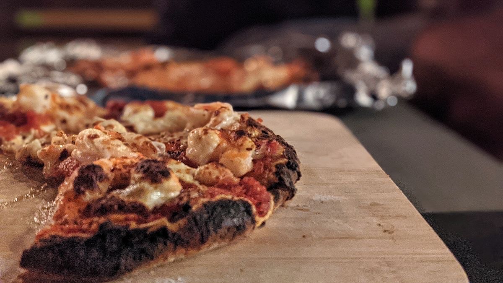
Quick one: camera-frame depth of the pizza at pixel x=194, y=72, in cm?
76.5 cm from the camera.
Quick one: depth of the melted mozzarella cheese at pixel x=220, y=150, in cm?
39.2 cm from the camera.
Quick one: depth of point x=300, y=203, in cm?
38.9 cm from the camera.
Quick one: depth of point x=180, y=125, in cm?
45.7 cm from the camera.
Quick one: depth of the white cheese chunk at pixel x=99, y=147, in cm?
38.8 cm from the camera.
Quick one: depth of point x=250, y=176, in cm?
38.4 cm from the camera.
